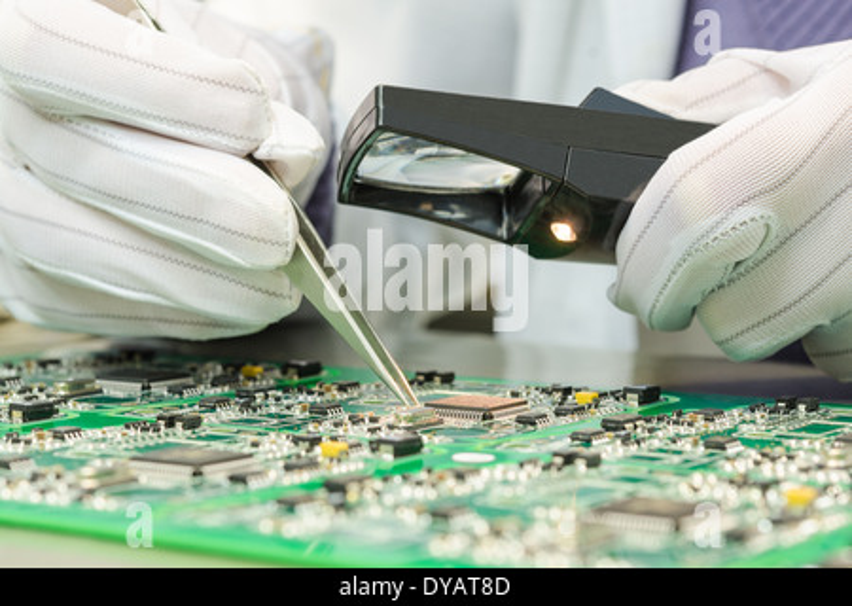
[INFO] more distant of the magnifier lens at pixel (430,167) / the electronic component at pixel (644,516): magnifier lens
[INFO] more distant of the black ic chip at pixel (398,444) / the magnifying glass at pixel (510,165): magnifying glass
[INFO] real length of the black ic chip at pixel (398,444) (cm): 1.0
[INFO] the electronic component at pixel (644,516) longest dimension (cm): 2.0
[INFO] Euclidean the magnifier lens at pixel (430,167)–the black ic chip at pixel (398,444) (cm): 10.9
